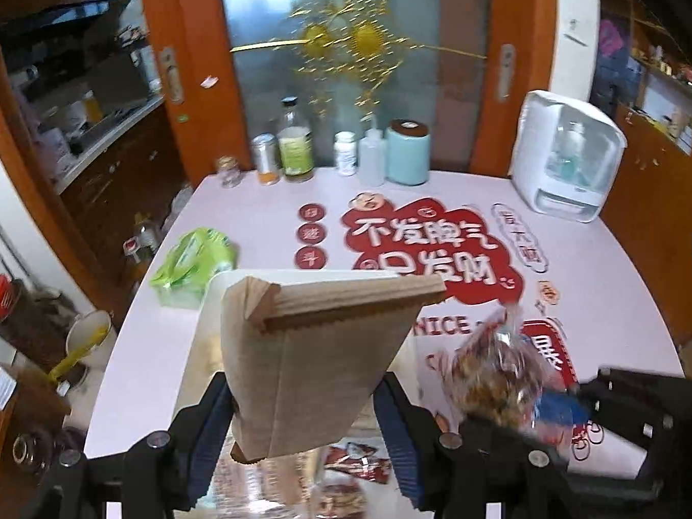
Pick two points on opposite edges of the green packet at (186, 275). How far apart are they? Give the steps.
Real size ≈ 15.2 cm
Endpoints: (161, 304), (223, 234)
Size in the image = √((223 − 161)² + (304 − 234)²) = 94 px
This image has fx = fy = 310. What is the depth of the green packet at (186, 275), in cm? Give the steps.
Depth = focal length × real size ÷ size in the image = 310 × 15.2 ÷ 94 = 50.1 cm
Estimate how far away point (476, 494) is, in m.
0.053
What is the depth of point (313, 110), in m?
0.661
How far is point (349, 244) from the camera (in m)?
0.544
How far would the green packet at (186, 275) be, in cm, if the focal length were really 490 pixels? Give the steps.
Depth = focal length × real size ÷ size in the image = 490 × 15.2 ÷ 94 = 79.2 cm
